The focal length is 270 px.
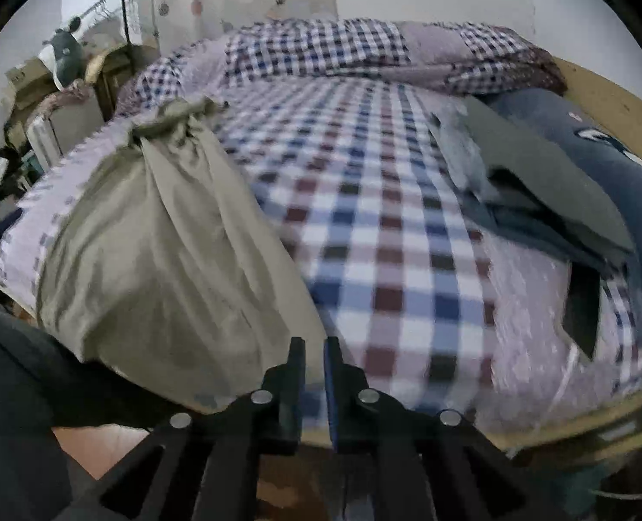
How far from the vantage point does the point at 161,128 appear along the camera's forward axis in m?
0.440

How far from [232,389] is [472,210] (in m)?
0.315

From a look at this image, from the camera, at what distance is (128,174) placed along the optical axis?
34.5cm

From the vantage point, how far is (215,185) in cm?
29.4

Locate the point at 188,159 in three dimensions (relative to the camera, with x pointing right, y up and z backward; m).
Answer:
(-0.205, 0.161, -0.360)

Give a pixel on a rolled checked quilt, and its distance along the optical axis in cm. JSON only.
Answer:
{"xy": [362, 51], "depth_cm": 68.2}

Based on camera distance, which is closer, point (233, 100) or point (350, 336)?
point (350, 336)

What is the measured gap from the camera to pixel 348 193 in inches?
11.91

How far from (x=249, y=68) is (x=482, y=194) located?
92.9 cm

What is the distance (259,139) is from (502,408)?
0.496 m

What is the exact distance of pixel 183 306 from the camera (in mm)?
213

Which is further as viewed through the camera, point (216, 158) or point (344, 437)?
point (216, 158)

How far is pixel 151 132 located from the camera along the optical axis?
42.9 cm

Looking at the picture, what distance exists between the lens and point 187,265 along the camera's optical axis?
23.5cm

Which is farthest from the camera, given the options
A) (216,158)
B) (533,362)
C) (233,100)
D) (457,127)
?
(233,100)

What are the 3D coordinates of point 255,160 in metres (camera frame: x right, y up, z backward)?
(-0.092, 0.145, -0.355)

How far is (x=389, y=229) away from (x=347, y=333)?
0.120 m

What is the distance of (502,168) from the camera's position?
209 millimetres
